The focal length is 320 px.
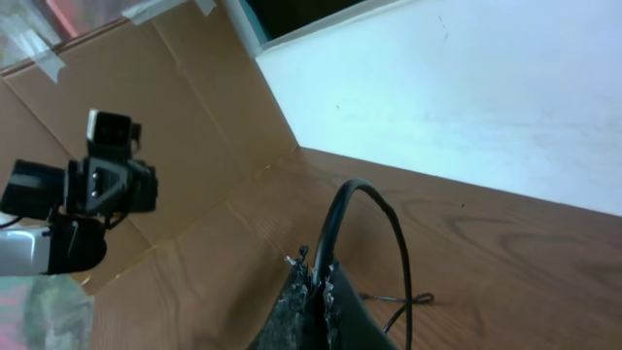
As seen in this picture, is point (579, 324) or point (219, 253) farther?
point (219, 253)

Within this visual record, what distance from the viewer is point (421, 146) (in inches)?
26.25

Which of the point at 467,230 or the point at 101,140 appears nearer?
the point at 101,140

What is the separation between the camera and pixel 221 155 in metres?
1.047

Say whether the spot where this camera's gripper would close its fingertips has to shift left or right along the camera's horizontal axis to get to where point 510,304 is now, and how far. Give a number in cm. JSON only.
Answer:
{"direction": "right", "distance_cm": 26.0}

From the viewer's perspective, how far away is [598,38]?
0.351m

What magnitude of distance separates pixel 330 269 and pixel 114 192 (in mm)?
335

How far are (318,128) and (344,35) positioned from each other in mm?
368

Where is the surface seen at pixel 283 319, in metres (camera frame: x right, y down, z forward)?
(-0.005, 0.031, 0.066)

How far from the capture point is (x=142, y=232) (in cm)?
96.9

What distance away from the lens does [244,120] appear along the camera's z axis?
41.99 inches

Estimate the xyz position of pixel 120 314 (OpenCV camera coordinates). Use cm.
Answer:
(-46.2, 34.6, 76.8)

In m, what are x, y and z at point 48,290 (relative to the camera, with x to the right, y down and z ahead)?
(-0.741, 0.332, 0.890)

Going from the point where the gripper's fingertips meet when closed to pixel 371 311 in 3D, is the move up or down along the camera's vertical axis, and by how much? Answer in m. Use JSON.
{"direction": "down", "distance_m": 0.176}

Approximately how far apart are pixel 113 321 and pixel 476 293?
31.47 inches

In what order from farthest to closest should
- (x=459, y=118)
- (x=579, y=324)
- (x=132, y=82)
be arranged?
1. (x=132, y=82)
2. (x=459, y=118)
3. (x=579, y=324)

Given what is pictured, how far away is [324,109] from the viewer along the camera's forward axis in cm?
89.7

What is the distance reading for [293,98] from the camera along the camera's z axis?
39.56 inches

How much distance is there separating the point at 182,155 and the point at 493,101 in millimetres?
847

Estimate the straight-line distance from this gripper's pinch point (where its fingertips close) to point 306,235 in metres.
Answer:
0.625

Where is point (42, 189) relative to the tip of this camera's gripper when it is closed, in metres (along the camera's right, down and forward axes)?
(-0.327, -0.016, 0.290)

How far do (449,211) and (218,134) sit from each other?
29.19 inches

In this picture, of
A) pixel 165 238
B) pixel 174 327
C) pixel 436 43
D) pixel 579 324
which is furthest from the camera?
pixel 165 238

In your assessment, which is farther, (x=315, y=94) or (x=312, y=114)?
(x=312, y=114)

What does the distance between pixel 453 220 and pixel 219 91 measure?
784 mm

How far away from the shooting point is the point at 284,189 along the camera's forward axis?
953 mm

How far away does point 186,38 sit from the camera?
930 mm
